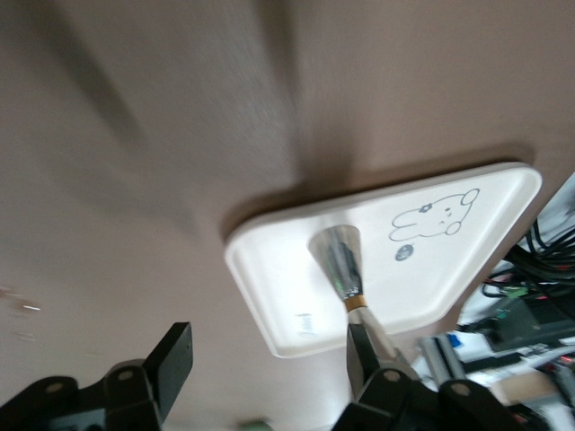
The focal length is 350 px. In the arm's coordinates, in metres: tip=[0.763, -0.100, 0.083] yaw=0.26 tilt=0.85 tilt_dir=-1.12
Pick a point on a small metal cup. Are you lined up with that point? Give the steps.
Small metal cup: pixel (337, 260)
Spot straight below the gripper: (242, 209)
Error right in the image ≈ 0.059 m
Error up in the image ≈ -0.046 m
Image right, in the arm's axes = (cos(yaw), sin(yaw)) = (cos(0.26), sin(0.26)) = (0.966, 0.257)
Image up, in the arm's axes = (-sin(yaw), cos(yaw)) = (-0.257, 0.966)
Move = error right × image right + error up × image up = 0.059 × (0.966, 0.257) + (-0.046) × (-0.257, 0.966) = (0.069, -0.029) m
New position = tip + move = (0.763, -0.100) + (0.069, -0.029) = (0.832, -0.129) m
Length of the move = √(0.069² + (-0.029)²) = 0.075 m
Lined up (within 0.02 m)? 0.075 ≥ 0.02, so no
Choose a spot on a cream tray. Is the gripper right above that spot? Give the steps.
Cream tray: pixel (287, 296)
Spot straight below the gripper: (242, 209)
Error right in the image ≈ 0.027 m
Error up in the image ≈ -0.137 m
Image right, in the arm's axes = (cos(yaw), sin(yaw)) = (cos(0.26), sin(0.26)) = (0.966, 0.257)
Image up, in the arm's axes = (-sin(yaw), cos(yaw)) = (-0.257, 0.966)
Move = error right × image right + error up × image up = 0.027 × (0.966, 0.257) + (-0.137) × (-0.257, 0.966) = (0.061, -0.125) m
New position = tip + move = (0.763, -0.100) + (0.061, -0.125) = (0.824, -0.225) m
Length of the move = √(0.061² + (-0.125)²) = 0.139 m
Lined up (within 0.02 m)? 0.139 ≥ 0.02, so no
